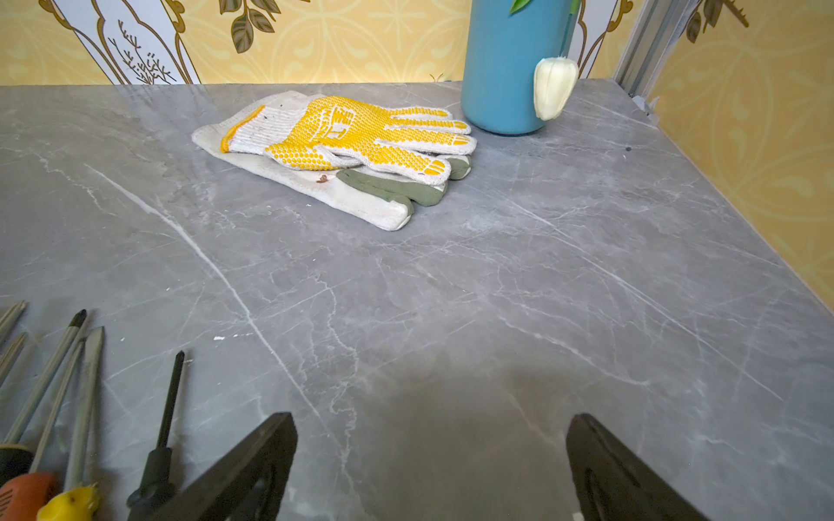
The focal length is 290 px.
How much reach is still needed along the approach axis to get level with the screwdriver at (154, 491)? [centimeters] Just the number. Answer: 0.9
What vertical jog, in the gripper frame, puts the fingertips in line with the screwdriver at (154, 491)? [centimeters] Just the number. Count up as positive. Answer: -5.2
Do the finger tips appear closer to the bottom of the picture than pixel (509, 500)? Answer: no
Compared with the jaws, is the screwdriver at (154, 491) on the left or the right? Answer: left
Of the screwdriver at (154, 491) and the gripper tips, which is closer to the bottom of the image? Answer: the screwdriver at (154, 491)
